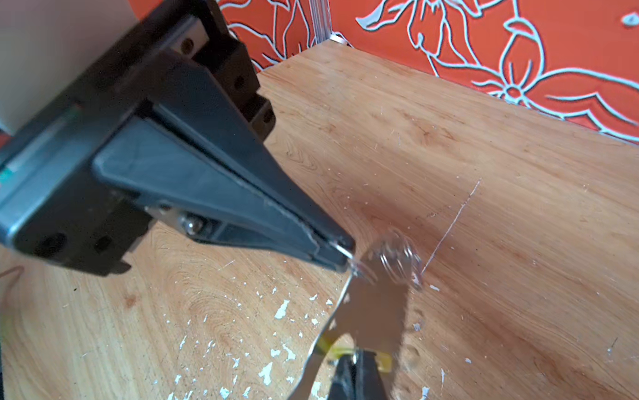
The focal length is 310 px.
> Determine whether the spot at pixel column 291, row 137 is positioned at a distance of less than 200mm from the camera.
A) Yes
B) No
B
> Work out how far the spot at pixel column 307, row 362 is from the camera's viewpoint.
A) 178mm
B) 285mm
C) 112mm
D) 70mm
B
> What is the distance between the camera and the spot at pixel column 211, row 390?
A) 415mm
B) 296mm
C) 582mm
B
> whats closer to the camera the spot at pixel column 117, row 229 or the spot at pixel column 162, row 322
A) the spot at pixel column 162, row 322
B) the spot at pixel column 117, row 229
B
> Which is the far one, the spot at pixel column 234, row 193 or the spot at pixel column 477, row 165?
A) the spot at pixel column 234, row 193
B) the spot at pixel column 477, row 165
B
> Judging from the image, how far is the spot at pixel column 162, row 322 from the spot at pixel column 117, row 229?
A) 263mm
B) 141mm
A
